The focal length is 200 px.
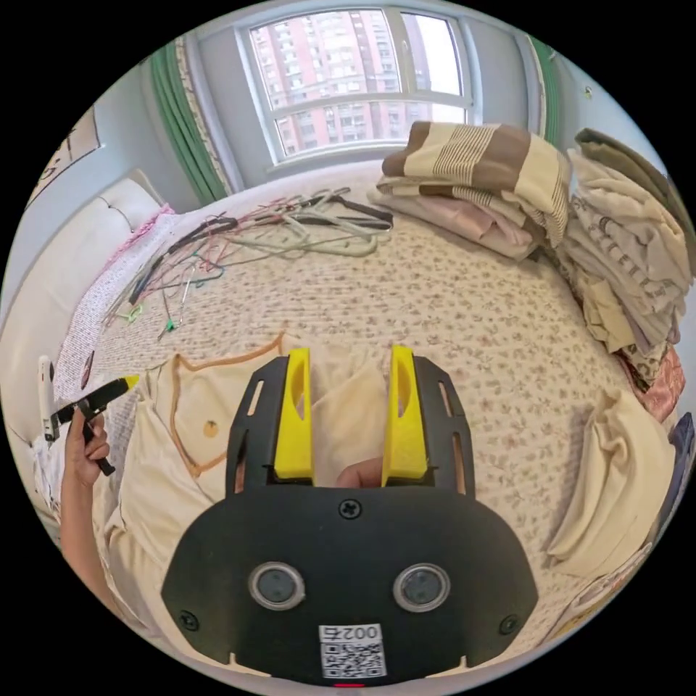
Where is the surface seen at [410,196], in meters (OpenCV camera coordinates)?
(0.124, -0.324, 0.338)

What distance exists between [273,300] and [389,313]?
191mm

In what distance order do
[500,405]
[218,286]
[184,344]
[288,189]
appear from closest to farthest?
[500,405] → [184,344] → [218,286] → [288,189]

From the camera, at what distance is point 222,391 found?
0.24 meters

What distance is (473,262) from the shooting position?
297mm

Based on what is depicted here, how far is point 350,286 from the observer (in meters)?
0.30

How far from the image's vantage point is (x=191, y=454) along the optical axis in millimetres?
201

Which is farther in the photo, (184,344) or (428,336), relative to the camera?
(184,344)

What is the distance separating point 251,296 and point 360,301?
20.3 cm

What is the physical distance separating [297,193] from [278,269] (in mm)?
464

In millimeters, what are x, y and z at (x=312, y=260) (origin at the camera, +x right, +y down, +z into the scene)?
(-73, -174, 358)

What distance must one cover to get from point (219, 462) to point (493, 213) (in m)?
0.54

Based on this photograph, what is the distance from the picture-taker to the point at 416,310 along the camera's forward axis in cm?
26.3

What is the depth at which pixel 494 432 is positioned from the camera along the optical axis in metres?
0.17

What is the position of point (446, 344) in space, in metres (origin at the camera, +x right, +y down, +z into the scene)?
(0.117, -0.011, 0.232)

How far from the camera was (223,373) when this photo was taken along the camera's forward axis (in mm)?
249

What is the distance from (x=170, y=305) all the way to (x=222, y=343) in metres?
0.30

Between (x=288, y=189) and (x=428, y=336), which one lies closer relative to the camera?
(x=428, y=336)

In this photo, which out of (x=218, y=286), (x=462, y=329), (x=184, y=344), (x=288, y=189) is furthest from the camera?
(x=288, y=189)

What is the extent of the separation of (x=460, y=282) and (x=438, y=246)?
9.9 cm

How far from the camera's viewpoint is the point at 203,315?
0.34m

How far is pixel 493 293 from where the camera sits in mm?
259
